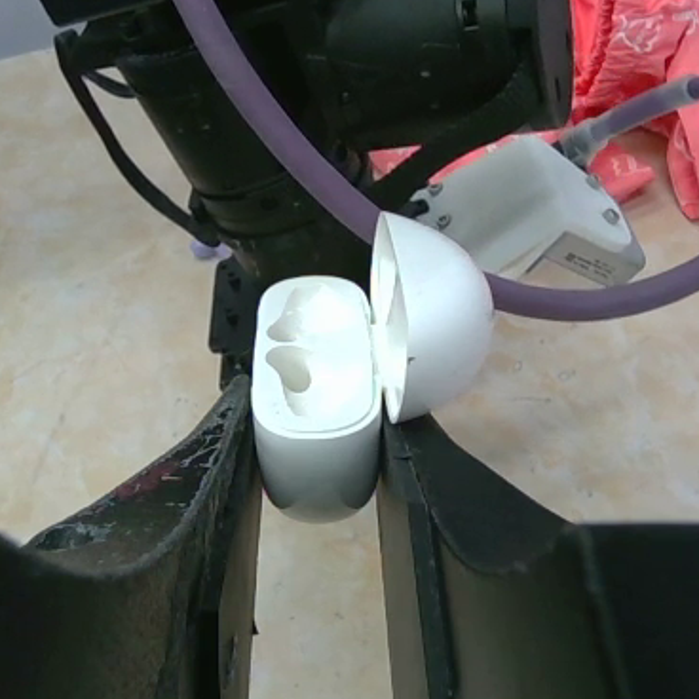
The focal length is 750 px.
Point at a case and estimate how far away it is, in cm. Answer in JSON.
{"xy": [316, 401], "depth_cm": 11.4}
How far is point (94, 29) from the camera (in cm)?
19.9
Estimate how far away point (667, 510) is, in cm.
33.2
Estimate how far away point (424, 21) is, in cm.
17.6
